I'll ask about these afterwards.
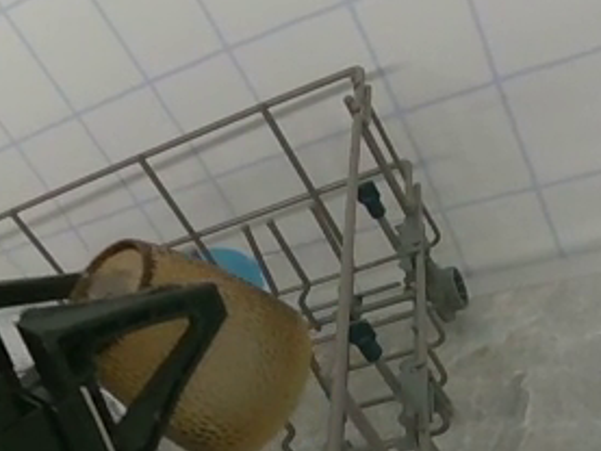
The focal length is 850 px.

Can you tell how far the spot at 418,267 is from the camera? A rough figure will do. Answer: 0.45 m
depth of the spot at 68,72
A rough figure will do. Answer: 0.55 m
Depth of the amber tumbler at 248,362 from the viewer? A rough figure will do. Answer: 0.32 m
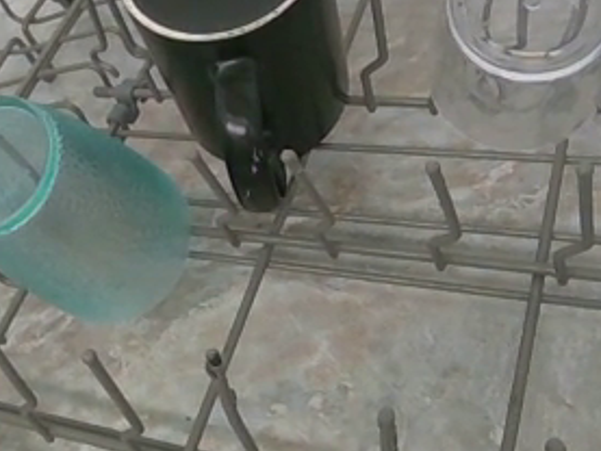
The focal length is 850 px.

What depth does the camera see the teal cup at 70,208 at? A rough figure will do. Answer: 0.29 m
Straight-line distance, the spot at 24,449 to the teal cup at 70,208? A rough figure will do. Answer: 0.13 m
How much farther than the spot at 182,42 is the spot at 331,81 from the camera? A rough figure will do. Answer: 0.06 m
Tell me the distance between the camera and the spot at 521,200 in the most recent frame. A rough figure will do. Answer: 0.39 m
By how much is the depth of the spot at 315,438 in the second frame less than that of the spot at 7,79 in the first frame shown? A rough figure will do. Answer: 0.22 m
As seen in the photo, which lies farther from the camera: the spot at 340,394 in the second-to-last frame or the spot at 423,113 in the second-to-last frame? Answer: the spot at 423,113 in the second-to-last frame
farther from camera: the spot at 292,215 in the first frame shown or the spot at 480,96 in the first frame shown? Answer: the spot at 292,215 in the first frame shown
